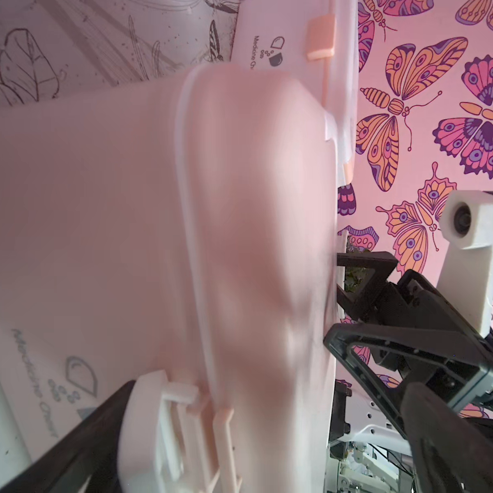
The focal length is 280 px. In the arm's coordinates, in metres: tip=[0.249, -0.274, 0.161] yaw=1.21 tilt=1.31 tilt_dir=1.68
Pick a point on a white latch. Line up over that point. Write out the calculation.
White latch: at (161, 426)
Where the gripper would land: (62, 360)
Gap right in the picture ≈ -0.026 m, after correcting for the viewing angle (in raw pixels, the point is right of the landing spot)
Gap up in the picture ≈ 0.001 m
Picture right, in the arm's axes = (cos(yaw), sin(yaw)) = (cos(1.21), sin(1.21)) = (0.353, 0.936)
Picture up, in the arm's axes = (-sin(yaw), cos(yaw)) = (-0.936, 0.353)
Move = gap right · picture right + gap up · picture up = -0.026 · (0.353, 0.936) + 0.001 · (-0.936, 0.353) = (-0.010, -0.024) m
Target = tip + move = (0.249, -0.274) + (-0.010, -0.024) = (0.239, -0.298) m
Distance to move = √((-0.010)² + (-0.024)²) = 0.026 m
Lined up before moving (within 0.02 m)? 0.026 ≥ 0.02, so no
